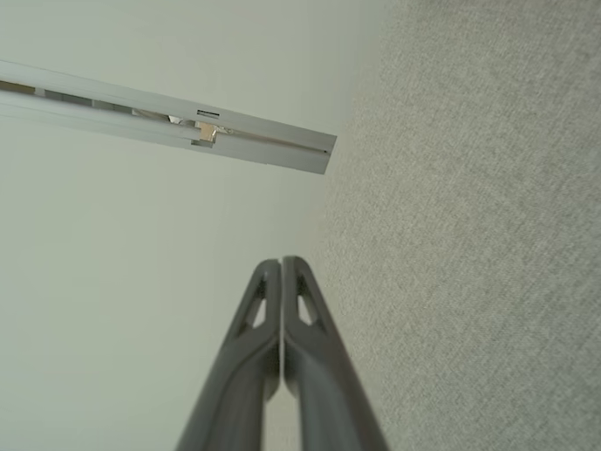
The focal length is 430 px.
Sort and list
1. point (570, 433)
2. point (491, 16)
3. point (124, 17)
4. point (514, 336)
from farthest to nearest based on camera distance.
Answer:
point (124, 17), point (491, 16), point (514, 336), point (570, 433)

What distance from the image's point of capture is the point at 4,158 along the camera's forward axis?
2.227 ft

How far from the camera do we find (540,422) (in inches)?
6.33

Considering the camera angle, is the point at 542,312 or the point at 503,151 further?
the point at 503,151

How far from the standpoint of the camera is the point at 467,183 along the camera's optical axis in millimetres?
216

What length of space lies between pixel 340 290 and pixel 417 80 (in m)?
0.16

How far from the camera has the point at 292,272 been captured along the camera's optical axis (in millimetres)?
97

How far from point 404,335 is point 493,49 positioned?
6.04 inches

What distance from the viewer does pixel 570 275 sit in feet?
0.52

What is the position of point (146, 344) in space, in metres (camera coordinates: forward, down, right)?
(0.949, 0.271, -0.352)

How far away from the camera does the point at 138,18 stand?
61.3 centimetres

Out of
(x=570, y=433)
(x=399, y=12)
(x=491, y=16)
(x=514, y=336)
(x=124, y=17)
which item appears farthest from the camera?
(x=124, y=17)

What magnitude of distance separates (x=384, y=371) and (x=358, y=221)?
0.371 ft

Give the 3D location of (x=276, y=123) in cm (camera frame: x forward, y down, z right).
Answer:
(72.9, -17.2, -4.0)

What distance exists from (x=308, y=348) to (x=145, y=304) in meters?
0.89

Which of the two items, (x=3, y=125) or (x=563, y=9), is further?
(x=3, y=125)

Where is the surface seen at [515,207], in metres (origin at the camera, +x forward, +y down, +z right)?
(0.186, -0.007, 0.089)

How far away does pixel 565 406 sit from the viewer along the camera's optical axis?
0.15 metres

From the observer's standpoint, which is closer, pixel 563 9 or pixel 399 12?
pixel 563 9

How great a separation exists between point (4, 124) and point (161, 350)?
57.3cm

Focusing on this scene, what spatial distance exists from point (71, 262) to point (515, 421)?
826 millimetres

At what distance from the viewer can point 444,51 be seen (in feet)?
0.84

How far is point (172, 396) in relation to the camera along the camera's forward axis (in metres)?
1.06
